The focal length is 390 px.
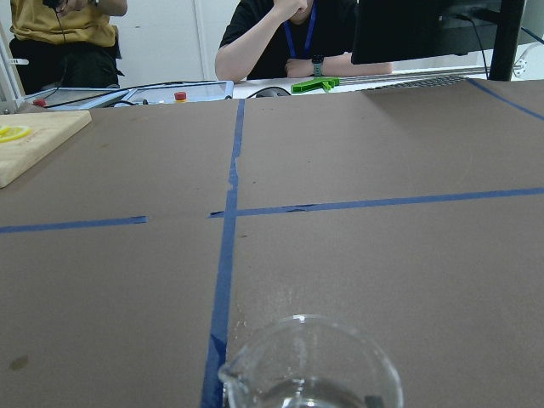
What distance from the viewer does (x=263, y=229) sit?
12.28 inches

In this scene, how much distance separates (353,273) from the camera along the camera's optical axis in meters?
0.259

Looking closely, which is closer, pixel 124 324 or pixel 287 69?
pixel 124 324

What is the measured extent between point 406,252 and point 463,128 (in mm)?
295

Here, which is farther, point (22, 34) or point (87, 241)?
point (22, 34)

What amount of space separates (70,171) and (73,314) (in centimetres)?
25.1

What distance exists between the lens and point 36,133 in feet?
1.668

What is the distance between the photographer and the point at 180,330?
0.729ft

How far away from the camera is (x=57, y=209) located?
359mm

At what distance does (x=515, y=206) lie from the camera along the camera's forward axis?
1.061ft

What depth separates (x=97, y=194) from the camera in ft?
1.258

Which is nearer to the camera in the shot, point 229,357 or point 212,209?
point 229,357

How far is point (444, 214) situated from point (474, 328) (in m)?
0.124

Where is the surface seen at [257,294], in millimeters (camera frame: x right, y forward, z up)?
(-10, 245, -57)

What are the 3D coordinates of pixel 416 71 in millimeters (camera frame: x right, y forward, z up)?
(469, 1281, 427)

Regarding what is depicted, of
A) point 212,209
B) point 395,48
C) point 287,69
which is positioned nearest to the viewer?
point 212,209

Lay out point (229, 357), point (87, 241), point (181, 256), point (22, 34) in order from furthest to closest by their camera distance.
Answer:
point (22, 34) → point (87, 241) → point (181, 256) → point (229, 357)

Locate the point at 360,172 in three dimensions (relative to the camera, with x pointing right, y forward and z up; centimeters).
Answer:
(8.9, 39.7, 3.0)

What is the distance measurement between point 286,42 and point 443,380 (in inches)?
52.54

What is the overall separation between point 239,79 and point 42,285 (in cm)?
112.4

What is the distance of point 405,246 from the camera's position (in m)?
0.282

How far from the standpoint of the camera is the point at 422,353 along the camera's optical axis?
200 millimetres

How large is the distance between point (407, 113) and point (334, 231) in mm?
337
